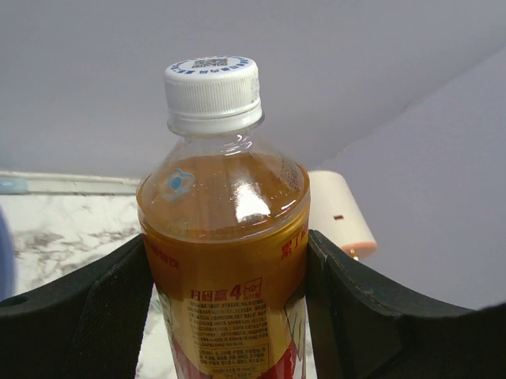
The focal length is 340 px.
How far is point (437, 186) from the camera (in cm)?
83.0
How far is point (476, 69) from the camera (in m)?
0.779
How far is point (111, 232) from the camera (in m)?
0.580
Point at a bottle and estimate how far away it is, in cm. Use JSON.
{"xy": [224, 193], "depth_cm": 11.3}
